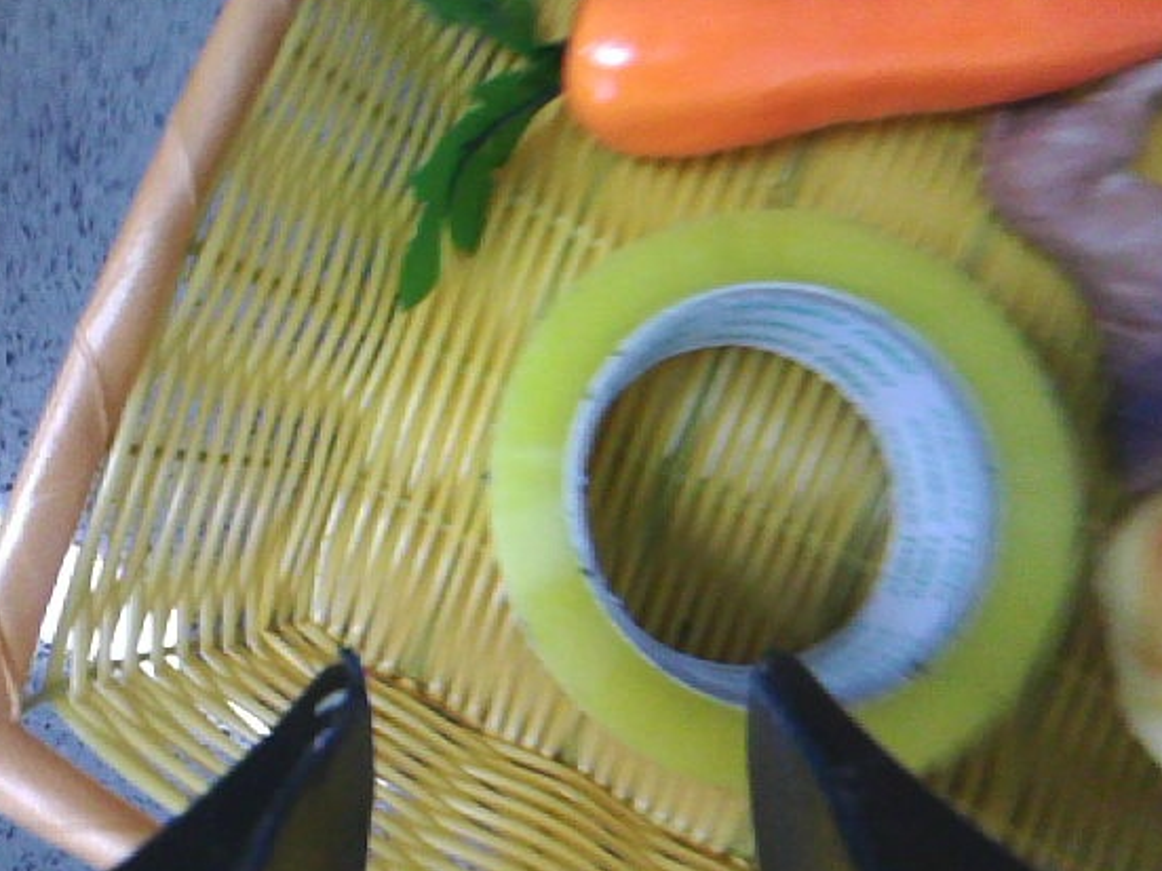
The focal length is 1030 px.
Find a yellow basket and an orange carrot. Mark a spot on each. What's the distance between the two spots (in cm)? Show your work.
Yellow basket: at (260, 452), depth ≈ 23.0 cm
Orange carrot: at (692, 62), depth ≈ 22.1 cm
Difference across the image ≈ 12.6 cm
Depth difference = 23.0 − 22.1 = 0.9 cm
Total distance = √(difference across the image² + depth difference²) = √(12.6² + 0.9²) = 12.6 cm
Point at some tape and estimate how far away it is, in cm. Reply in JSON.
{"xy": [958, 621], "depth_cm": 19.5}
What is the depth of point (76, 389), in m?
0.194
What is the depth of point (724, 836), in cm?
24.0
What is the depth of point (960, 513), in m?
0.201
